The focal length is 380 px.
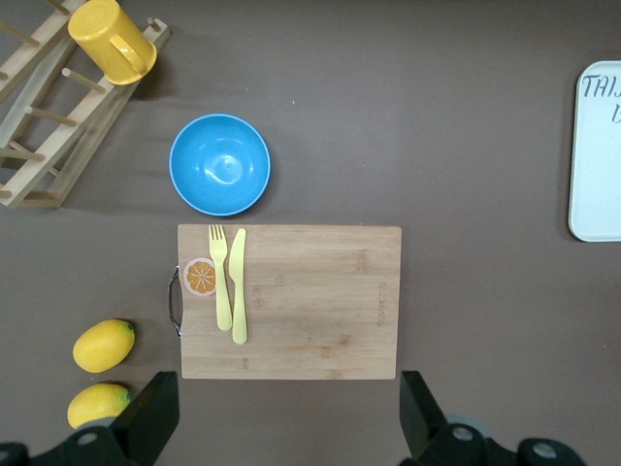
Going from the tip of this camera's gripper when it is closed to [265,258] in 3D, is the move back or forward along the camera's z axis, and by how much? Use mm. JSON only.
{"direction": "forward", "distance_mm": 391}

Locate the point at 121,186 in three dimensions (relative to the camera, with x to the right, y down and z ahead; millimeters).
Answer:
(-284, -75, 554)

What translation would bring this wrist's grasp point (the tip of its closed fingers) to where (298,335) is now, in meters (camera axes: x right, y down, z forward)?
(-0.013, 0.086, 0.405)

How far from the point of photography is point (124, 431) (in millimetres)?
114

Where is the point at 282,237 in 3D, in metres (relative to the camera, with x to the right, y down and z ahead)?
(-0.045, 0.000, 0.553)

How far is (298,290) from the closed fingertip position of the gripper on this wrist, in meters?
0.398

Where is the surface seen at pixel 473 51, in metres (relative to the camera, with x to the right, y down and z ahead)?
(0.235, -0.272, 0.546)

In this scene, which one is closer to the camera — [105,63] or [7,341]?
[105,63]

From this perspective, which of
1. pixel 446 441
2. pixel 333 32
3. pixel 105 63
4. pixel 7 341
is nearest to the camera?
pixel 446 441

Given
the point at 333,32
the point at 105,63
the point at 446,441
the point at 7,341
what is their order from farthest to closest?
the point at 7,341, the point at 333,32, the point at 105,63, the point at 446,441

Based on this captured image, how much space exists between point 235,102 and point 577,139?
514 mm

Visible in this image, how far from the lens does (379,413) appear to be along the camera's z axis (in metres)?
0.600

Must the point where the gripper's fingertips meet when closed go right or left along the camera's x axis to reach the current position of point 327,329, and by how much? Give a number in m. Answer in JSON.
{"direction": "right", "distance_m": 0.031}

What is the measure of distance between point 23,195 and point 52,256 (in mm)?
127

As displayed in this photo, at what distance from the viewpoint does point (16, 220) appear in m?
0.555

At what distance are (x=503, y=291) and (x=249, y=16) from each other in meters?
0.560

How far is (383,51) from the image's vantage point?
54.3 cm

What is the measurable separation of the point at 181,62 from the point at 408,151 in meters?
0.355

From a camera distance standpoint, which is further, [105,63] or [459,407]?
[459,407]

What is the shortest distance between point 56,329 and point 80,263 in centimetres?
11.1

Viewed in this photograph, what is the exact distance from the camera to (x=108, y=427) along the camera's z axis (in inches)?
4.47

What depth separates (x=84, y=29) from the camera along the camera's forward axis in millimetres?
420

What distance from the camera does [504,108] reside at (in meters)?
0.556

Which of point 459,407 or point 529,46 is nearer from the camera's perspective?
point 529,46

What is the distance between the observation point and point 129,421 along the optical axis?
0.115 metres

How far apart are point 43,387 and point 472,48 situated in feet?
2.727

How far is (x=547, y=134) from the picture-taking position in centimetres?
56.1
